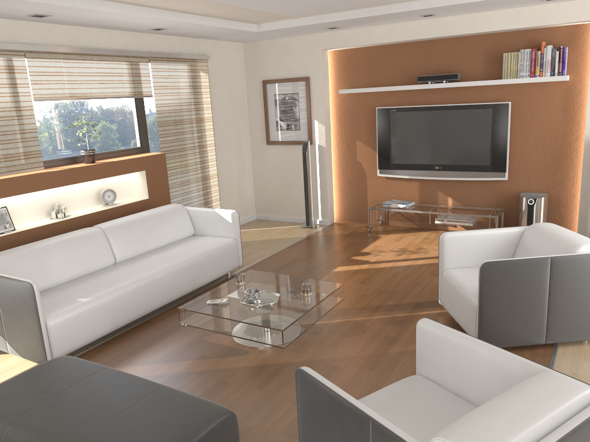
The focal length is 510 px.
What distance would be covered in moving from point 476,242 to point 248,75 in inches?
174

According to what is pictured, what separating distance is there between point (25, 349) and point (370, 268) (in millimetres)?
3142

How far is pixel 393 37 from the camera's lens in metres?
6.01

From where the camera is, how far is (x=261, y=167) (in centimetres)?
741

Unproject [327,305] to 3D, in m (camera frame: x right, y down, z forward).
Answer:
(0.24, 0.62, 3.77)

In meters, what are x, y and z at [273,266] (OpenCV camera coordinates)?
(-0.22, 0.48, 5.45)

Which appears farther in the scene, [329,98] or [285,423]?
[329,98]

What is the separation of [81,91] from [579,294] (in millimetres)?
4587

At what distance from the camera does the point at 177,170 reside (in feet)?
20.2

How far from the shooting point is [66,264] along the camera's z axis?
417 centimetres

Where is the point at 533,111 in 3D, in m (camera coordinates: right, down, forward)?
(2.64, -1.22, 5.66)

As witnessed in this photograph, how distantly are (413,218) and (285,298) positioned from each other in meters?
3.11

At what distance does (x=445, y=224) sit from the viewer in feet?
19.8

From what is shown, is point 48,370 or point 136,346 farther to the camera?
point 136,346

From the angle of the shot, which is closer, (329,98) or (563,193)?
(563,193)

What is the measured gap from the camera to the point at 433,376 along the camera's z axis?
2445 millimetres

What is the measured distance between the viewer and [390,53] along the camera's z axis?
6.32m

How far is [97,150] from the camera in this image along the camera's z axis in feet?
18.0

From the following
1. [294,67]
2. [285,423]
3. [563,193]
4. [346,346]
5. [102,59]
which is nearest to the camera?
[285,423]

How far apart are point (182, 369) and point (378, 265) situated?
2508 millimetres

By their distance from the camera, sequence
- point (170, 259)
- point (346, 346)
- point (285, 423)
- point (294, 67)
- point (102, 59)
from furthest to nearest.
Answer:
point (294, 67)
point (102, 59)
point (170, 259)
point (346, 346)
point (285, 423)

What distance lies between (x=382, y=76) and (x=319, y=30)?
0.98 metres

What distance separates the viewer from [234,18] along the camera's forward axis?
5.48 metres
